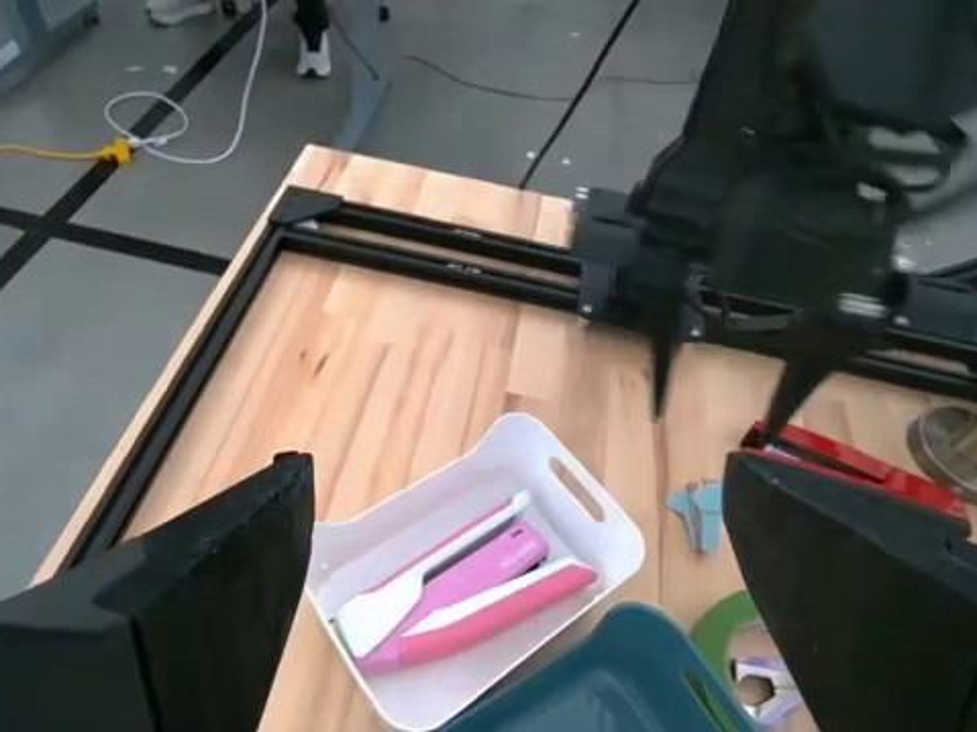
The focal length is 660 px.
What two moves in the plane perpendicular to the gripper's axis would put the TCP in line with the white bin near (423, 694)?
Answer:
3.8 centimeters left, 27.4 centimeters down
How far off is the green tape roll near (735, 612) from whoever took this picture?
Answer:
approx. 46.7 centimeters
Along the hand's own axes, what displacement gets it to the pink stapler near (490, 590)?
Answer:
0.5 centimeters right, 23.1 centimeters down, 26.8 centimeters forward
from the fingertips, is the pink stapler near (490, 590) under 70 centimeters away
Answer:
yes
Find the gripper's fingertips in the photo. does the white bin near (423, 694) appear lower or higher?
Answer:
lower
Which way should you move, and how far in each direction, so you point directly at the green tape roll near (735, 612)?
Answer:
18.0 centimeters right, 26.4 centimeters down
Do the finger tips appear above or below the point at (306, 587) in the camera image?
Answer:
above
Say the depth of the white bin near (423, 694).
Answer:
approx. 41.1 centimeters
